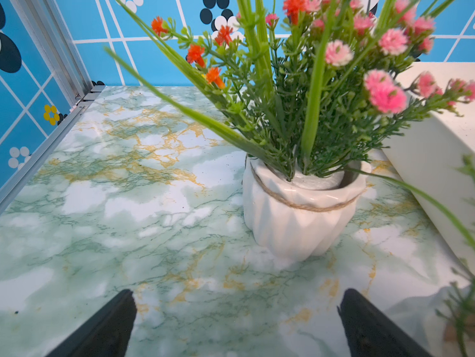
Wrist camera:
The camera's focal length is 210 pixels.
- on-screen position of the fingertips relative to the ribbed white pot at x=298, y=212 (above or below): Below.
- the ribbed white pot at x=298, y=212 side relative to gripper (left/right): Right.
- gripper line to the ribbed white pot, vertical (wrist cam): 8 mm up.
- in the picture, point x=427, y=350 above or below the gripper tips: Below.
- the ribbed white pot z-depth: 139 mm.
